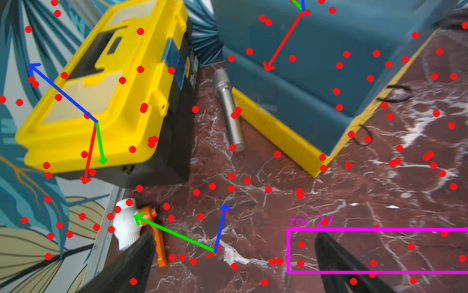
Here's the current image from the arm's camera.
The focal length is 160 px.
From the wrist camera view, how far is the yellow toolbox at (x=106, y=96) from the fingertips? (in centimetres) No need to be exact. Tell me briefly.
Something like 22 centimeters.
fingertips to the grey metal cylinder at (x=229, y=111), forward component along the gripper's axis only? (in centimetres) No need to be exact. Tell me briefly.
Close to 28 centimeters.
